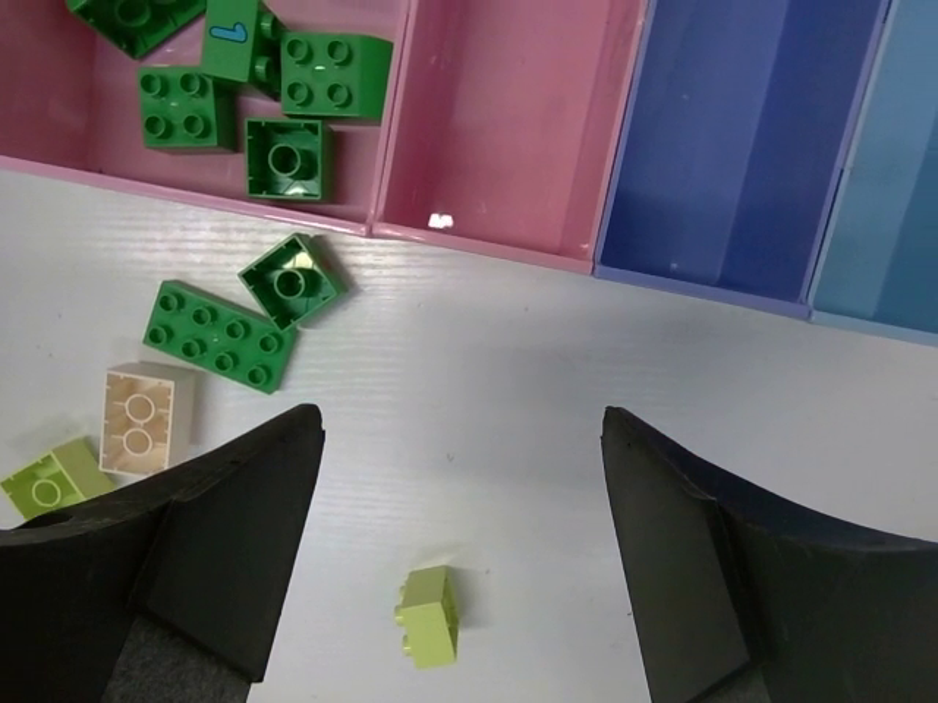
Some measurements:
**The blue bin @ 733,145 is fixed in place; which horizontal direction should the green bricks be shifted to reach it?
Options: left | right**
right

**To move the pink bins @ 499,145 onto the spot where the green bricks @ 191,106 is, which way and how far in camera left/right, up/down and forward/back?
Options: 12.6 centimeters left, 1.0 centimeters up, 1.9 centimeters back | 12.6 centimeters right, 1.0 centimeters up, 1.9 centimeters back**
12.6 centimeters left, 1.0 centimeters up, 1.9 centimeters back

